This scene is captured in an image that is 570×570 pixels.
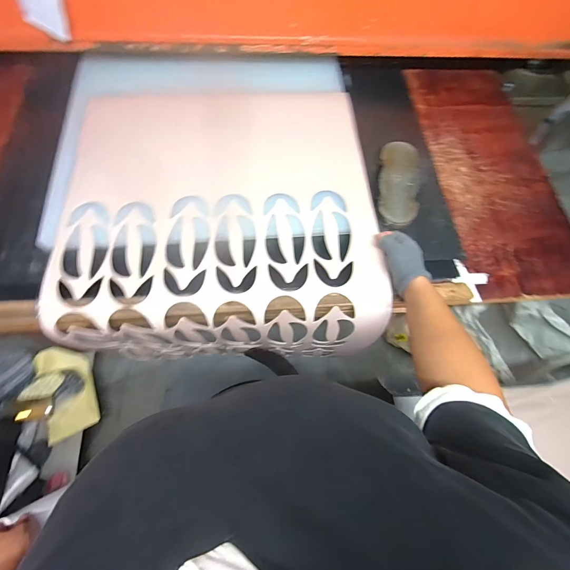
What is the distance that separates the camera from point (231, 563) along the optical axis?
5.86 inches

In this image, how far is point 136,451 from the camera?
213 millimetres

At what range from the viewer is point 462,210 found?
2.052 feet

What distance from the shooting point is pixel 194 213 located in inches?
21.83

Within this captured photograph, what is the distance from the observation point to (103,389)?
51.51 inches

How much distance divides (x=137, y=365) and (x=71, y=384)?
253mm

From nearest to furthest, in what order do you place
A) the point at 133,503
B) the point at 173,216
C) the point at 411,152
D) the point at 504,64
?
the point at 133,503
the point at 173,216
the point at 411,152
the point at 504,64

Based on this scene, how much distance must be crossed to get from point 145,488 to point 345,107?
0.750 m

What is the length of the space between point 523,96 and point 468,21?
0.278 m

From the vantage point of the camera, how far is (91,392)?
113.7cm

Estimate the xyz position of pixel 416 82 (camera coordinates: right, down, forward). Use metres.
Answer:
(0.337, -0.517, 0.783)

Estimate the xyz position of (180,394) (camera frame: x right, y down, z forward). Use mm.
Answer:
(-462, 485, 1355)

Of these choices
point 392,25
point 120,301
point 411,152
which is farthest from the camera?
point 392,25

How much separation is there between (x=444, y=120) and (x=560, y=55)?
31.3cm

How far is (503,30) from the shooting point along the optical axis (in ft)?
2.410

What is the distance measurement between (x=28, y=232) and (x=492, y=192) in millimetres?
908

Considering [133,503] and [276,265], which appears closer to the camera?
[133,503]

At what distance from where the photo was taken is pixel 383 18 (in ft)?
2.291

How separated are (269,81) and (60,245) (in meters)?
0.565

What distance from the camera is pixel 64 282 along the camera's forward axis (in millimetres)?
493

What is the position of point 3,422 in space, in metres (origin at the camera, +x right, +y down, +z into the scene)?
(-0.981, 0.478, 1.069)

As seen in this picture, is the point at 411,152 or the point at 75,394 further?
the point at 75,394
